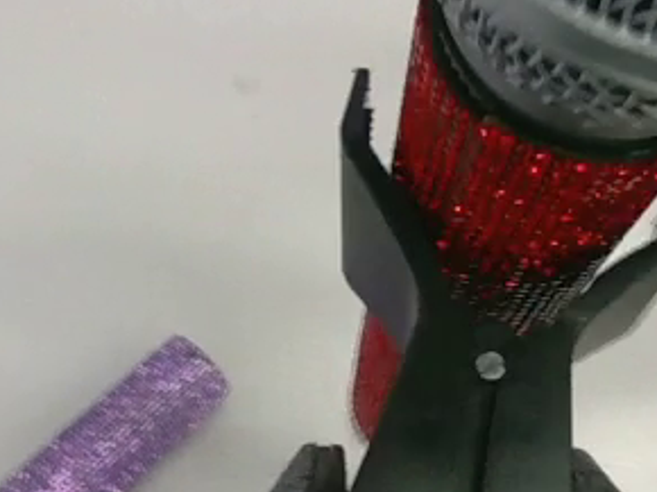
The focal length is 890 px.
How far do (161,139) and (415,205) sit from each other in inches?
14.89

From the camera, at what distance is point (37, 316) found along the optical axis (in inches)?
17.52

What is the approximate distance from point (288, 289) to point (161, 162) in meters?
0.095

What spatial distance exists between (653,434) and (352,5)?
0.294 meters

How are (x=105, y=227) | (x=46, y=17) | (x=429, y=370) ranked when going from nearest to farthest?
(x=429, y=370) → (x=105, y=227) → (x=46, y=17)

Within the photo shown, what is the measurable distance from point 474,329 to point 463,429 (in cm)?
1.7

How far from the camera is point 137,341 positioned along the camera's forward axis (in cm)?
44.0

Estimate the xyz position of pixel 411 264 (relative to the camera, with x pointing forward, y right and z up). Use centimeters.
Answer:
(12.6, 1.2, -0.3)

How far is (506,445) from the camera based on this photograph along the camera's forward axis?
113 millimetres

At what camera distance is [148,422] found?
0.392 metres

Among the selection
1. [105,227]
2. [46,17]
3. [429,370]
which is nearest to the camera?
[429,370]

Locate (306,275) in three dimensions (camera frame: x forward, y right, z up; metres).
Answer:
(0.457, -0.010, -0.016)

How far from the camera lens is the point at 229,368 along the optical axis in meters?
0.435

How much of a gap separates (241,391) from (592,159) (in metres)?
0.351

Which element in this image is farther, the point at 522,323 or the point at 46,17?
the point at 46,17

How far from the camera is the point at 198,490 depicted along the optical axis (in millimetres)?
408

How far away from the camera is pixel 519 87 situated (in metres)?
0.087

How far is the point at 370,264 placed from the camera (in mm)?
144

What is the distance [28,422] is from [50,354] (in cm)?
3.3

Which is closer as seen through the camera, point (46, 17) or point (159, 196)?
point (159, 196)

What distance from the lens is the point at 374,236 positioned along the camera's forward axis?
0.136 m

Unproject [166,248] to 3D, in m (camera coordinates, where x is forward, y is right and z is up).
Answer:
(0.462, -0.078, -0.003)
